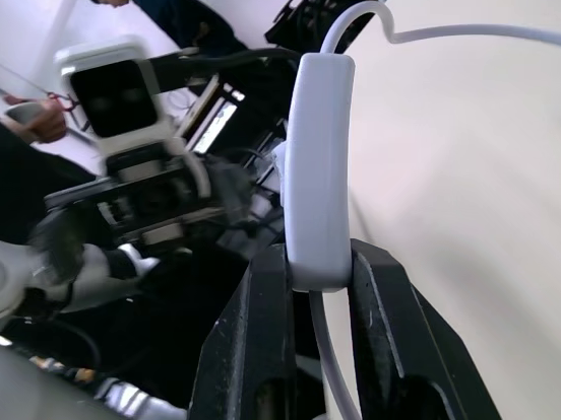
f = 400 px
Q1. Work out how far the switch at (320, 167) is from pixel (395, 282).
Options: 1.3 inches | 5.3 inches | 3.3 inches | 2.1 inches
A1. 1.3 inches

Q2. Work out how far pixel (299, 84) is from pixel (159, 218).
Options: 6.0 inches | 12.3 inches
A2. 6.0 inches

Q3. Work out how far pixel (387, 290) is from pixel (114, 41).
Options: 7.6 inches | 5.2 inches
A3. 7.6 inches

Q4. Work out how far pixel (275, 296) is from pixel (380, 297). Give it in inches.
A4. 0.7 inches

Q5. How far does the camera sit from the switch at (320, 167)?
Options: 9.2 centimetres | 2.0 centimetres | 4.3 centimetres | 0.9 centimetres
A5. 9.2 centimetres

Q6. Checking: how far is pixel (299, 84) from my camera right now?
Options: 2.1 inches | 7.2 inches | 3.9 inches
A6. 3.9 inches

